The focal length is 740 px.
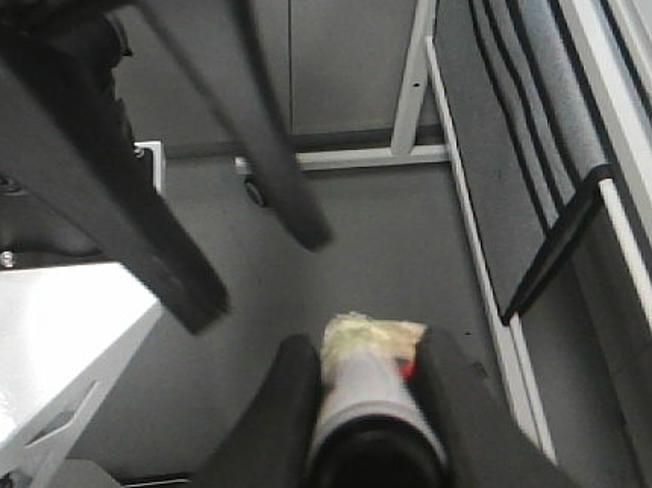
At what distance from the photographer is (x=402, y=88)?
1.15m

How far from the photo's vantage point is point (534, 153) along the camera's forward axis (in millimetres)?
611

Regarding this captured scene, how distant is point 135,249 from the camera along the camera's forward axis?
131 mm

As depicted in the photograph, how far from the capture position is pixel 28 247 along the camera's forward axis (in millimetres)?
435

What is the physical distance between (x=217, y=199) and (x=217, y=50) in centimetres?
121.8

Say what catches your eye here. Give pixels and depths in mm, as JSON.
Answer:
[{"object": "marker pen", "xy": [366, 425], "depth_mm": 81}]

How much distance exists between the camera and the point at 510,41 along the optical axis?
0.65 metres

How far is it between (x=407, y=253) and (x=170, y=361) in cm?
42.7

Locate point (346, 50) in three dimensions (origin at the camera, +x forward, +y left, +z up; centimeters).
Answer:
(106.6, -3.0, 28.2)

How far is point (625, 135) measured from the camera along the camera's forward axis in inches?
17.94

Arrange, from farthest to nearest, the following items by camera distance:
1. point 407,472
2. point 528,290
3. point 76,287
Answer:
1. point 528,290
2. point 76,287
3. point 407,472

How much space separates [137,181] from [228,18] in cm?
3.5

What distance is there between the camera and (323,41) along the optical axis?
104.5cm

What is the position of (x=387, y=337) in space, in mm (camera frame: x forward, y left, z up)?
(118, -10, -15)

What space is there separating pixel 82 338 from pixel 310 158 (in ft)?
2.88

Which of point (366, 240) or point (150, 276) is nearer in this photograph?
point (150, 276)

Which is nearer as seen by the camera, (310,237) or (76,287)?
(310,237)

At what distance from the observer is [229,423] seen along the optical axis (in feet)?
3.76
